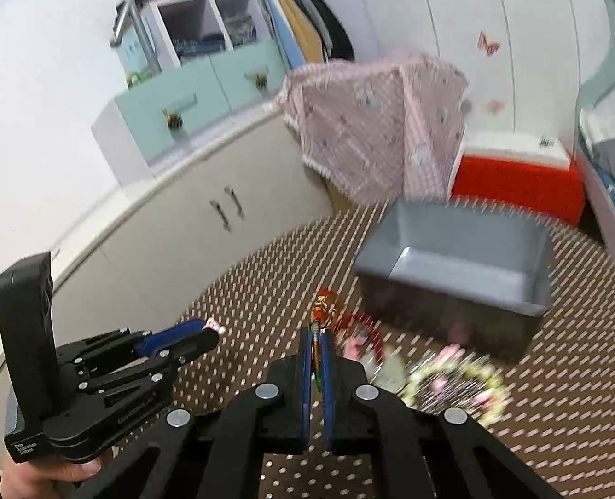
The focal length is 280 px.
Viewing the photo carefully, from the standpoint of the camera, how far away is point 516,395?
0.140 meters

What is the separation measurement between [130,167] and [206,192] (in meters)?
0.312

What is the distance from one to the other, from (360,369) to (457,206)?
18.2 cm

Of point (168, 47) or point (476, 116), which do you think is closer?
point (168, 47)

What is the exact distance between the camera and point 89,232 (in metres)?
0.620

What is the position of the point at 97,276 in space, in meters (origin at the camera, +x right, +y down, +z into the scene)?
(-0.508, 0.057, 0.550)

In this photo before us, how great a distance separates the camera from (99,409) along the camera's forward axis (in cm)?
9.4

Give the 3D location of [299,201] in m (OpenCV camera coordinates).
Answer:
(-0.030, -0.193, 1.123)

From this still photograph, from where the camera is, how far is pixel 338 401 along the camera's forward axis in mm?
73

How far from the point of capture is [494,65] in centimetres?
96.8

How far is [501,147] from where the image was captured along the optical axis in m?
1.037

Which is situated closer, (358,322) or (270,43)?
(358,322)

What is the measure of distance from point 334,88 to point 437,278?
86.4 cm

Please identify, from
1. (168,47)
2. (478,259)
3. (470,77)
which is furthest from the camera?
(470,77)

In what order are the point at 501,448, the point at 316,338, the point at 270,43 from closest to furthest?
1. the point at 501,448
2. the point at 316,338
3. the point at 270,43

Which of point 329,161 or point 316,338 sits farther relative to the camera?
point 329,161

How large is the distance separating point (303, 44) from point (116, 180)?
3.149 ft

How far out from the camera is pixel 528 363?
0.502 feet

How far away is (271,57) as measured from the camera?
968 mm

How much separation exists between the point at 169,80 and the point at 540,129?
1.672 meters

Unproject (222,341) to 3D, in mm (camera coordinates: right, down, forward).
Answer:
(-87, 92, 269)

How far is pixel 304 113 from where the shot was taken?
0.981 metres

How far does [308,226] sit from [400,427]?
332 millimetres
